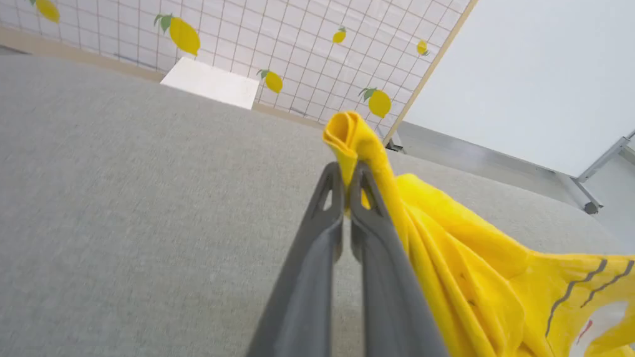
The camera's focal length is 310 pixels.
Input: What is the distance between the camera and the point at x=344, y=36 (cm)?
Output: 80.9 centimeters.
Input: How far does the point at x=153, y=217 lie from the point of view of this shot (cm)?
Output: 25.7 centimeters.
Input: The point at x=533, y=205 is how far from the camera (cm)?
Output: 53.1 centimeters.
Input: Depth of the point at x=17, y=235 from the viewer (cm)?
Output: 21.7 centimeters.
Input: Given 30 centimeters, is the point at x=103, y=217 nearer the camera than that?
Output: Yes.
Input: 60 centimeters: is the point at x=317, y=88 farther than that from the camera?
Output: Yes.
